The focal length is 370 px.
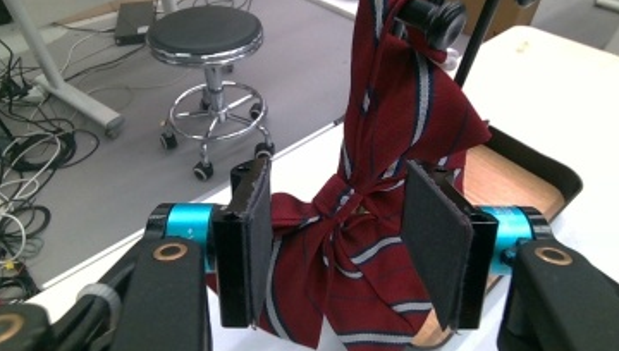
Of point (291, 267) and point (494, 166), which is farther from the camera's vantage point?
point (494, 166)

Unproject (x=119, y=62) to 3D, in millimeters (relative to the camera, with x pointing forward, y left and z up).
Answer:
(1688, 874, 518)

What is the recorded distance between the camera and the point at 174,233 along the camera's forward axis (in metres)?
0.08

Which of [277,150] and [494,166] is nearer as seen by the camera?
[494,166]

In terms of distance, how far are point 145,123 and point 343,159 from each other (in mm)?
1402

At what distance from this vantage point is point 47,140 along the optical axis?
1.29 m

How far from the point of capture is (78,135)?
1338 mm

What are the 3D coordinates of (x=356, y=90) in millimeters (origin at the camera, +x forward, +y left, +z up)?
(141, -18, 32)

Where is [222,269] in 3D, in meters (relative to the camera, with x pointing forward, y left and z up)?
(0.076, 0.018, -0.019)

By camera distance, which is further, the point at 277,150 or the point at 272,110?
the point at 272,110

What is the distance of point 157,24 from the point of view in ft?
3.33

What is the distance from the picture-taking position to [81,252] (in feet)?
3.32

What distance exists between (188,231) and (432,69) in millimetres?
108

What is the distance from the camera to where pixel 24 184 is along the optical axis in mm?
1162

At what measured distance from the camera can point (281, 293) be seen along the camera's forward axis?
15.5cm

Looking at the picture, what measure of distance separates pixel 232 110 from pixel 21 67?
3.169ft

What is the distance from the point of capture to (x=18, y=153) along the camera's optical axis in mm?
1237

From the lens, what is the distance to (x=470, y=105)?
0.14 m

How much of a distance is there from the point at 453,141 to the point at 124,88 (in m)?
1.67

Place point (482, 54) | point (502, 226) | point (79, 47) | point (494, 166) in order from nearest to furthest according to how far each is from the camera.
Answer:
1. point (502, 226)
2. point (494, 166)
3. point (482, 54)
4. point (79, 47)

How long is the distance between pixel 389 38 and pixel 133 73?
68.96 inches

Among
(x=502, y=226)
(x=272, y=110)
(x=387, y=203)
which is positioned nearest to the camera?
(x=502, y=226)

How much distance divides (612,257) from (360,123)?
0.808 feet
